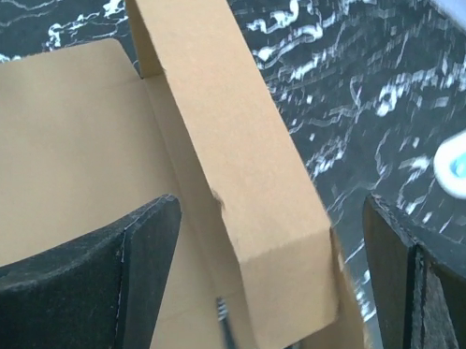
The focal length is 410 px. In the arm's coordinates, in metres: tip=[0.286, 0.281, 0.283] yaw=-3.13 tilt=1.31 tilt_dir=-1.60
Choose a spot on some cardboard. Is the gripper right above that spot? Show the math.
Cardboard: pixel (80, 139)
Spot straight below the gripper: (252, 246)
Offset right in the image ≈ -0.166 m
Offset up in the image ≈ 0.147 m
Image right, in the arm's axes = (cos(yaw), sin(yaw)) = (cos(-3.13), sin(-3.13)) = (-1.000, -0.012)
Image up, in the arm's axes = (-sin(yaw), cos(yaw)) = (0.012, -1.000)
Move = offset right × image right + offset up × image up = -0.166 × (-1.000, -0.012) + 0.147 × (0.012, -1.000) = (0.168, -0.145) m
Target = tip + move = (0.286, 0.281) + (0.168, -0.145) = (0.454, 0.136) m
Length of the move = √(0.168² + (-0.145)²) = 0.222 m
Lined up (within 0.02 m)? 0.222 ≥ 0.02, so no
